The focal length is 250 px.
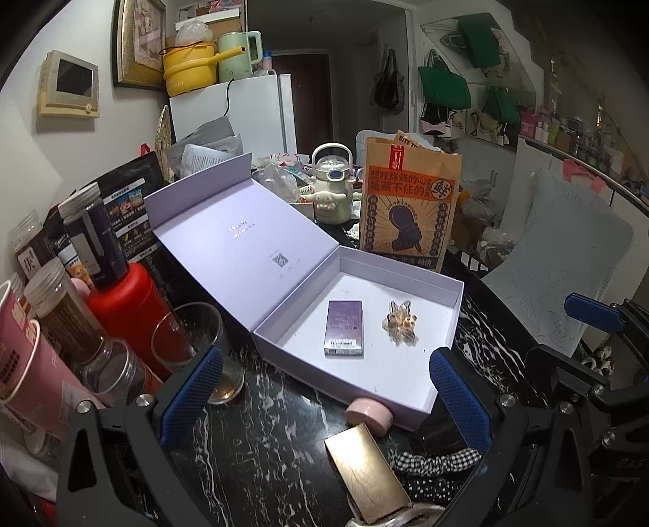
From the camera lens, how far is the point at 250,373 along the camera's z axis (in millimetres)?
303

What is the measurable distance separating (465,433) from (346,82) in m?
3.592

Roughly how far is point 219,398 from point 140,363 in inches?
4.10

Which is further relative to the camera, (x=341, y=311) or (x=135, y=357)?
(x=341, y=311)

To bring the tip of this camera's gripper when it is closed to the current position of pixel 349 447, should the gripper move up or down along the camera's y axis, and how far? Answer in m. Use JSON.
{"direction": "down", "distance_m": 0.127}

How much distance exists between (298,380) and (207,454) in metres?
0.154

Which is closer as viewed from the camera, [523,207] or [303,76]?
[523,207]

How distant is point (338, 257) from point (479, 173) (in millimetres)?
2188

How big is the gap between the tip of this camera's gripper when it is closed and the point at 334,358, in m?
0.201

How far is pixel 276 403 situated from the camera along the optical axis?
0.269 m

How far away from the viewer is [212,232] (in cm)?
34.1

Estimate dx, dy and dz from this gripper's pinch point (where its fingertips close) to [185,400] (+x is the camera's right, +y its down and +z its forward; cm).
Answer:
(-4.9, 1.0, -6.0)

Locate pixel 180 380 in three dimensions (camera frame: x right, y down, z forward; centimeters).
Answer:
(-5.3, 3.9, 7.6)

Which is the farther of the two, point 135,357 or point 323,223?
point 323,223

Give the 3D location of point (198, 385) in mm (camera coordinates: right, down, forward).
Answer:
(-49, 43, 81)

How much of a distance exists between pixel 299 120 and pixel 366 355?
383.7 cm

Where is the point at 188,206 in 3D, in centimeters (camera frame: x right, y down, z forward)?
(-21.9, -11.0, 35.0)

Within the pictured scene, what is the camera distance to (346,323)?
0.340 metres

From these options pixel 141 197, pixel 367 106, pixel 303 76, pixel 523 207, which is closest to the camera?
pixel 141 197

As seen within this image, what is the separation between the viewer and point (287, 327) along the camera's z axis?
35.2cm

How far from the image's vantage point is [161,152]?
0.486m

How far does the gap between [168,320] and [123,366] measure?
0.079m

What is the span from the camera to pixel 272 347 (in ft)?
0.911

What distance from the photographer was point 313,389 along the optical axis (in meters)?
0.285

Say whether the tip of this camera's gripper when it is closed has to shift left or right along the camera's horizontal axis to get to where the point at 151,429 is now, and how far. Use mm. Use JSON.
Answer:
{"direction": "left", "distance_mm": 50}

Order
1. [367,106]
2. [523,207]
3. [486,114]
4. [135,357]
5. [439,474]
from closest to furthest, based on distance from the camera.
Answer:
[439,474] → [135,357] → [523,207] → [486,114] → [367,106]

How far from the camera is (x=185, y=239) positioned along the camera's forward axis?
319mm
